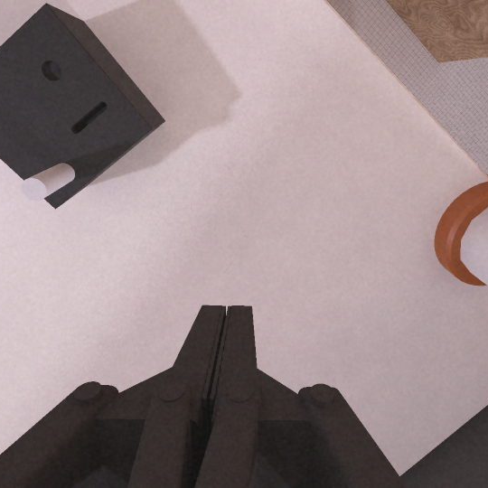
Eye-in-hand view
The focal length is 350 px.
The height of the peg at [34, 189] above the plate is 4 cm.
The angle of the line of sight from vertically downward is 24 degrees.
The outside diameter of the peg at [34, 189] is 1 cm.
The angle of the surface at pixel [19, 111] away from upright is 90 degrees.
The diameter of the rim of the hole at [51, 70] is 1 cm.
